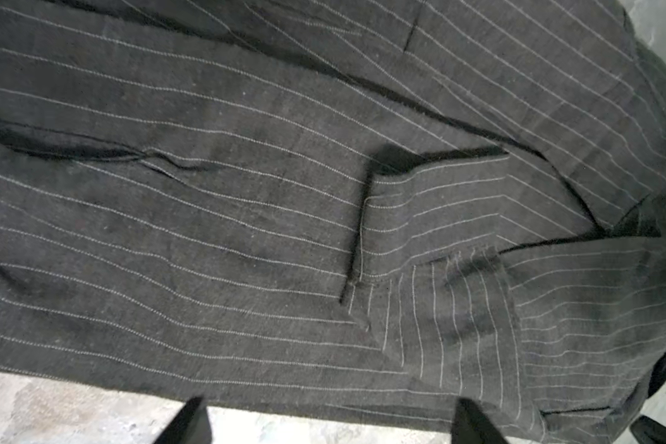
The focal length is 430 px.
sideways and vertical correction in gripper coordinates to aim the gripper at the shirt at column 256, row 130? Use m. left by 0.028 meters and up by 0.024 meters
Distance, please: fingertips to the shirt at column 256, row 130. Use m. approximately 0.111 meters
